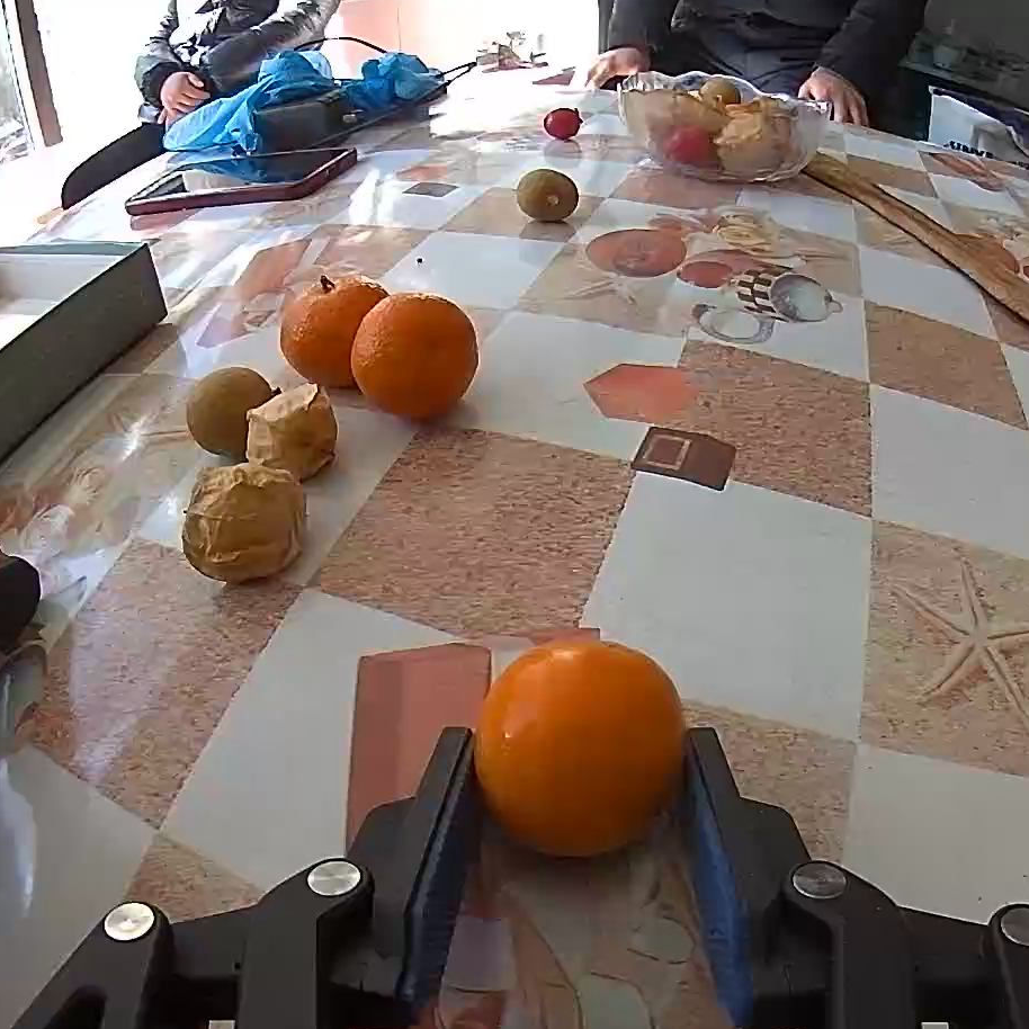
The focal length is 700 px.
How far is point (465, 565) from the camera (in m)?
0.160
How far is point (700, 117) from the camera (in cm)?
31.1
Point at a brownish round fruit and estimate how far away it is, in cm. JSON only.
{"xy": [220, 408], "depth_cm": 17.2}
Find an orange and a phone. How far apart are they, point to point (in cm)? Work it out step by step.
Orange: pixel (582, 727), depth: about 10.2 cm
Phone: pixel (207, 179), depth: about 36.2 cm
Offset in the image plane: about 38.0 cm
Depth offset = 36.2 - 10.2 = 26.0 cm
Total distance = sqrt(offset in the image plane^2 + depth offset^2) = sqrt(38.0^2 + 26.0^2) = 46.0 cm
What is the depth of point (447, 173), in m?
0.342
